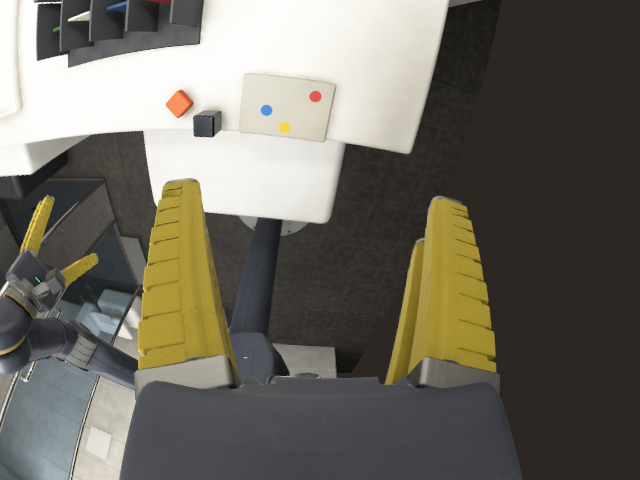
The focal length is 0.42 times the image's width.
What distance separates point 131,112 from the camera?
501 mm

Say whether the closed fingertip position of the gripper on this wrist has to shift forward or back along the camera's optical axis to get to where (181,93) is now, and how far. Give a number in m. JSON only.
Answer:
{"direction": "forward", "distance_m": 0.329}

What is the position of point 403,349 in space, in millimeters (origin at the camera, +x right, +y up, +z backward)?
(33, -43, -97)

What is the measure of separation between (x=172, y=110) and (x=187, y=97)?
45 mm

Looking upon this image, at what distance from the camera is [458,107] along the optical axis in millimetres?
1346

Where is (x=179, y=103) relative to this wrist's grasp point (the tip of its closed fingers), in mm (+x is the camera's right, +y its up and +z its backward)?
(-309, 290, -338)

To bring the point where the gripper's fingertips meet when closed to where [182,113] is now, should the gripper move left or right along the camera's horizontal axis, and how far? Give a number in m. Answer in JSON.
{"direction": "left", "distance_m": 0.307}

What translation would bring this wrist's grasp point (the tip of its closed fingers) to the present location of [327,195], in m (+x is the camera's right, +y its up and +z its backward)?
(0.024, 0.117, -0.626)

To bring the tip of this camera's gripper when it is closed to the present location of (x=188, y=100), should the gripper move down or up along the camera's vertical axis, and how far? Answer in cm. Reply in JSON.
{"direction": "up", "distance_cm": 29.7}

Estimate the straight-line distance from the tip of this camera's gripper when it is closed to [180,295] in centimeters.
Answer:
9.1

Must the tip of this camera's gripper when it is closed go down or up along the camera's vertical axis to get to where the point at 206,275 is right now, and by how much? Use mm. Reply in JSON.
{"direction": "down", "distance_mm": 23}

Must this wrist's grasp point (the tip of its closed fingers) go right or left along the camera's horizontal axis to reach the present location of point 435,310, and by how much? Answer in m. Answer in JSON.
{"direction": "right", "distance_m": 0.038}

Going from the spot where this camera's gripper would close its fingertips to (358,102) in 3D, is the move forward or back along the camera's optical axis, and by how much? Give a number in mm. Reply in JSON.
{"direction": "forward", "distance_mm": 387}

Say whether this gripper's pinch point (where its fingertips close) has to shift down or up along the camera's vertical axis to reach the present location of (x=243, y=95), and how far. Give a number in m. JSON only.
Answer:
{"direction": "up", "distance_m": 0.298}

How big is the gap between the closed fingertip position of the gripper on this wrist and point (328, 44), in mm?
495

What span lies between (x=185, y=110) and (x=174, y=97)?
0.041 m

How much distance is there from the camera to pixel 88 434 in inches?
57.46

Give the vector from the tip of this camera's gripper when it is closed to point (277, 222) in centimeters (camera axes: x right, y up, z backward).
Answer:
(-23.0, 8.3, -130.3)

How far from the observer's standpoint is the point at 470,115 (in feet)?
4.498

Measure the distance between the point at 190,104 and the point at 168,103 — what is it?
5.5 cm
